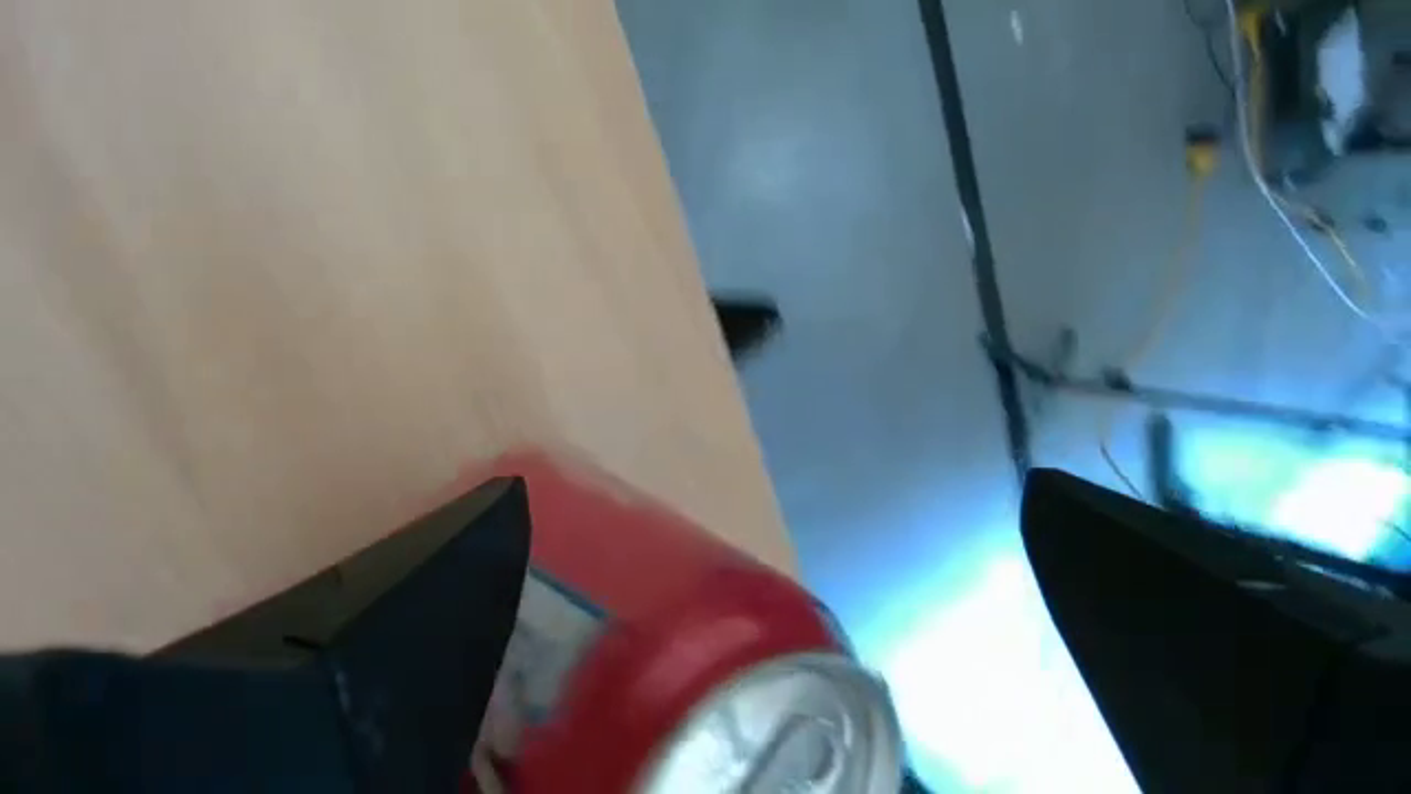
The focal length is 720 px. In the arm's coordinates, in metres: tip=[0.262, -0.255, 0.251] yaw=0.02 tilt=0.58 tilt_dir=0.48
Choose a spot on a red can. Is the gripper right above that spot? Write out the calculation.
Red can: at (660, 640)
Going straight down, the gripper lands at: (546, 422)
Error right in the image: about -0.012 m (measured in the arm's xy plane; from this camera angle, the point appears right of the landing spot)
Error up in the image: about -0.022 m
Image right, in the arm's axes = (cos(yaw), sin(yaw)) = (cos(0.02), sin(0.02)) = (1.000, 0.020)
Image up, in the arm's axes = (-sin(yaw), cos(yaw)) = (-0.020, 1.000)
Move = error right * image right + error up * image up = -0.012 * (1.000, 0.020) + (-0.022) * (-0.020, 1.000) = (-0.012, -0.022) m
Target = tip + move = (0.262, -0.255) + (-0.012, -0.022) = (0.250, -0.277) m
Length of the move = sqrt((-0.012)^2 + (-0.022)^2) = 0.025 m
Lined up (within 0.02 m)? 0.025 >= 0.02, so no
